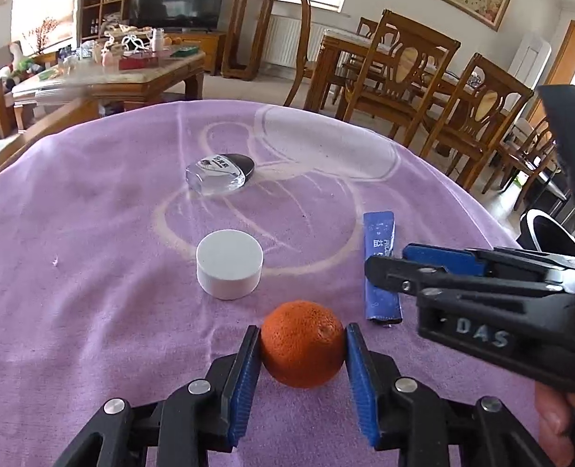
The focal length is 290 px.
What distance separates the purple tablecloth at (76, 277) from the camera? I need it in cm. It's roughly 13.3 centimeters from the lens.
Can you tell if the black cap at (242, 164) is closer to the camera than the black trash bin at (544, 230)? Yes.
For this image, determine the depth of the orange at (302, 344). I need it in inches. Estimated at 4.0 inches.
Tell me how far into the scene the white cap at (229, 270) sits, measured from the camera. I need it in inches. Its depth is about 5.6 inches.
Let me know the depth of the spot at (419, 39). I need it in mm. 1119 millimeters.
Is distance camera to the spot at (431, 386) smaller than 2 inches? No.
